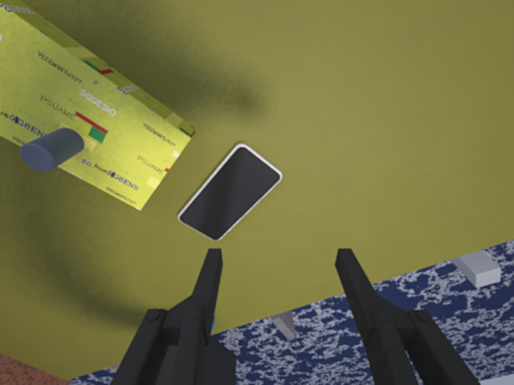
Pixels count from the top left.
State the up/down offset of the box at (85, 105) from the gripper's pointing line in the tool frame. (in mm) Answer in a sentence. -> In the wrist camera image, the vertical offset of the box at (85, 105) from the gripper's pointing line is 53 millimetres up.
Using the camera on my hand, how far up or down is the cylinder at (52, 149) from where I point, in mm? Answer in a sentence. -> The gripper's vertical error to the cylinder at (52, 149), expressed in its own frame, is 23 millimetres up.
Which way and how far, horizontally and vertically, to line the fingers up with the surface at (156, 45), in mm? Answer in a sentence. -> For a straight-on approach to the surface at (156, 45), shift the end effector 110 millimetres left and 102 millimetres up.
